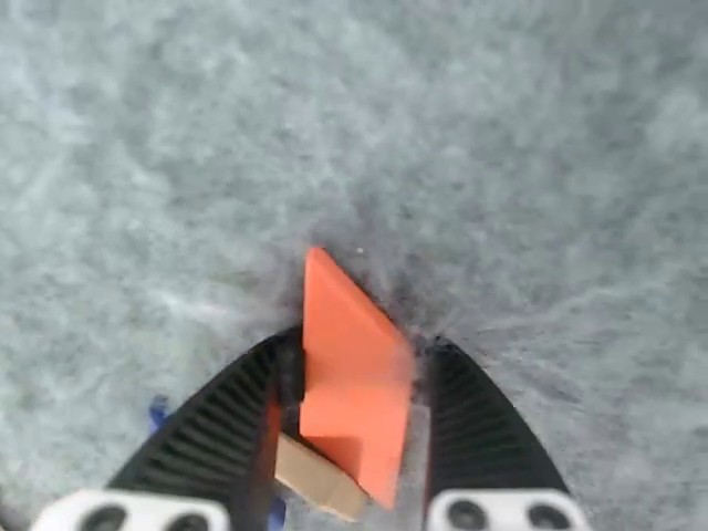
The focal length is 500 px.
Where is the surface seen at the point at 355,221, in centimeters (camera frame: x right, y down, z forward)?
(0.2, -0.8, 11.1)

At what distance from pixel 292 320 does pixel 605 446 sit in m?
0.089

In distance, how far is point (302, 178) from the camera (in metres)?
0.108

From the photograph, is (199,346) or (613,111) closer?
(613,111)

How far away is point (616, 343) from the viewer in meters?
0.120

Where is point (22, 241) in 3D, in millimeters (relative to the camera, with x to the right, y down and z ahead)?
(-76, -4, 117)

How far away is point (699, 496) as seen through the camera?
13.8 cm

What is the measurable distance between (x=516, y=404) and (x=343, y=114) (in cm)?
8.5

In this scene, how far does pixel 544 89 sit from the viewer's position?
0.098m

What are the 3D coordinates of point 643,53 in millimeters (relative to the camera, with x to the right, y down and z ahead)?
(56, -39, 95)

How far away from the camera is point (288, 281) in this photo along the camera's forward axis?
11.9 cm

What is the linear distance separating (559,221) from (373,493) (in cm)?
8.8

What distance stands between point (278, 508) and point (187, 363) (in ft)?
0.168

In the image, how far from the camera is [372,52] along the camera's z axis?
9.7 centimetres

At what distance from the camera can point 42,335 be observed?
0.419 ft

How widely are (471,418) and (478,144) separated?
5.5 cm

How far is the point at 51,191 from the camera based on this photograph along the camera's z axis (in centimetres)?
11.2

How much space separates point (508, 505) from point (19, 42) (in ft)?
0.400

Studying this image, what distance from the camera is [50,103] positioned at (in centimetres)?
10.4

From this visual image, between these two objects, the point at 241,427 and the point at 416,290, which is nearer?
the point at 241,427
